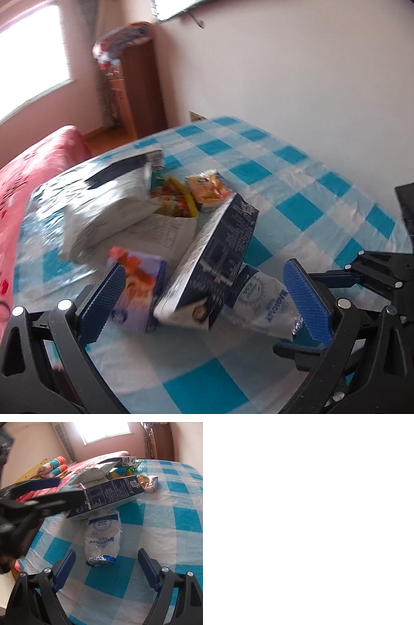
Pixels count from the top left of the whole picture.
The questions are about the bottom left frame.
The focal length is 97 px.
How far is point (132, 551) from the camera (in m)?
0.129
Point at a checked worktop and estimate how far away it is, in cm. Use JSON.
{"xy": [185, 515], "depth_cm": 13.5}
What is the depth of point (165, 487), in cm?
19.7
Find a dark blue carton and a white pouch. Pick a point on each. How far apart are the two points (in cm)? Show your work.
Dark blue carton: at (111, 495), depth ≈ 13.9 cm
White pouch: at (103, 537), depth ≈ 13.1 cm
Offset in the image plane ≈ 6.3 cm
Depth offset = 13.9 - 13.1 = 0.8 cm
Straight-line distance = √(offset in the image plane² + depth offset²) = √(6.3² + 0.8²) = 6.4 cm
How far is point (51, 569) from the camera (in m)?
0.071
